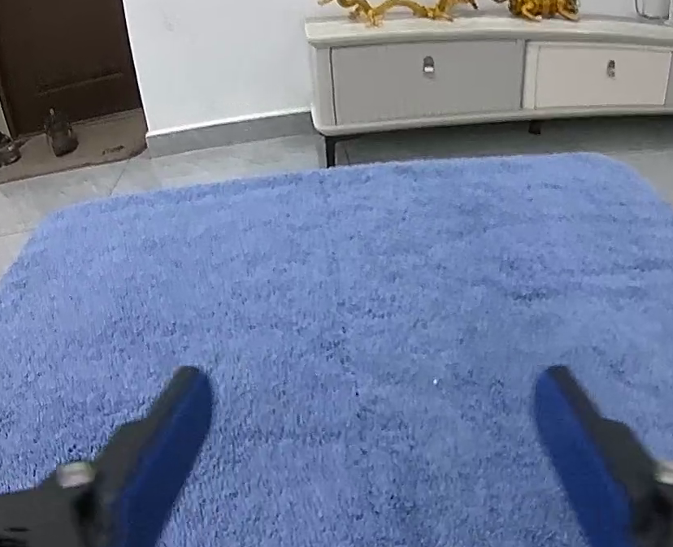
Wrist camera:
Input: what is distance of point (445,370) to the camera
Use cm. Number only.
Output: 26.8
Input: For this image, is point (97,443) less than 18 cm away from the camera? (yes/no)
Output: no
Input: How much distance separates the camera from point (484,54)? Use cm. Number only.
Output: 129.8
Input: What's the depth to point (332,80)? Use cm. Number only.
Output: 129.7
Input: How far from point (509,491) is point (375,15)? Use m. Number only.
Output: 1.393
